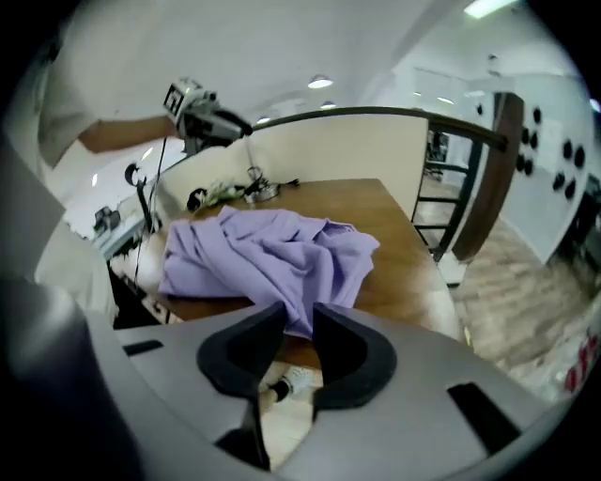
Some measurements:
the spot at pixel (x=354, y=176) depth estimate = 53.8 centimeters
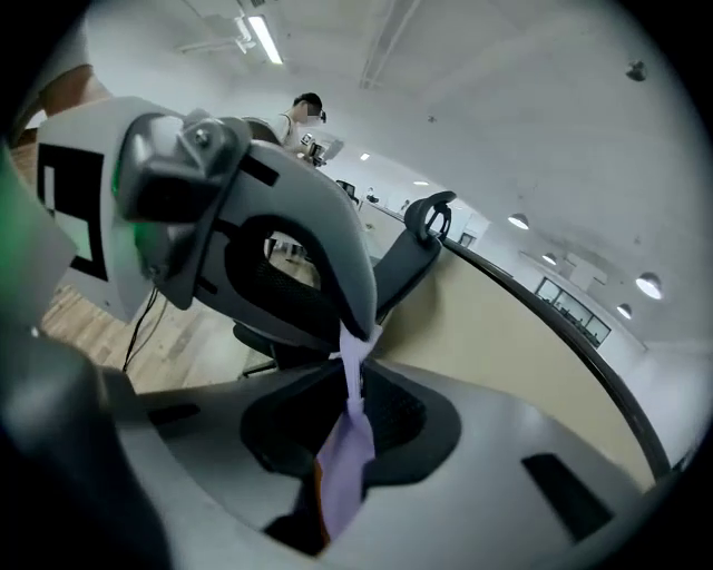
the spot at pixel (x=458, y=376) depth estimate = 43.1 centimeters
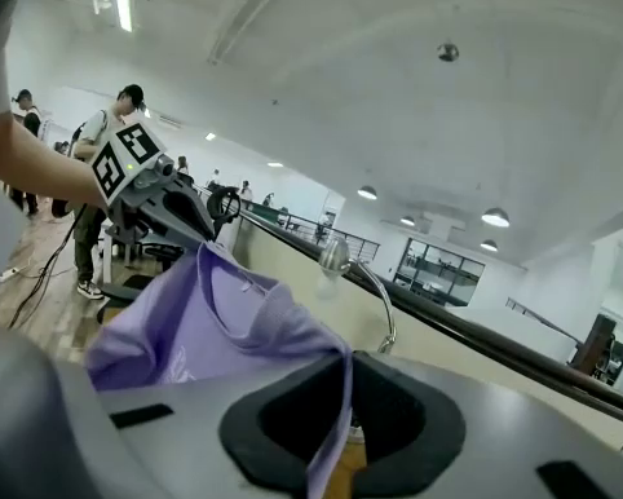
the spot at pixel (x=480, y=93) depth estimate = 156.8 centimeters
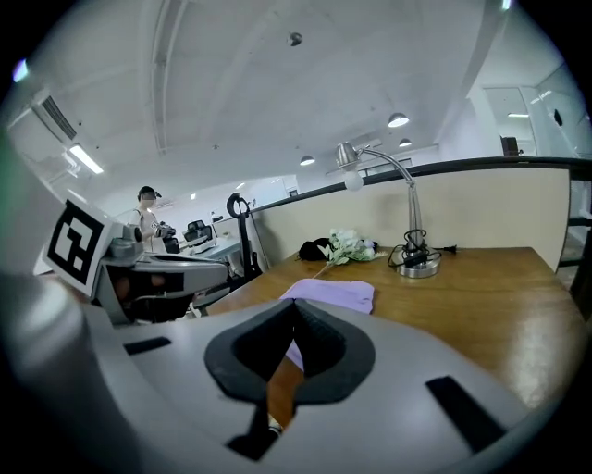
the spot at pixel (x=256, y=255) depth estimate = 106.6 centimeters
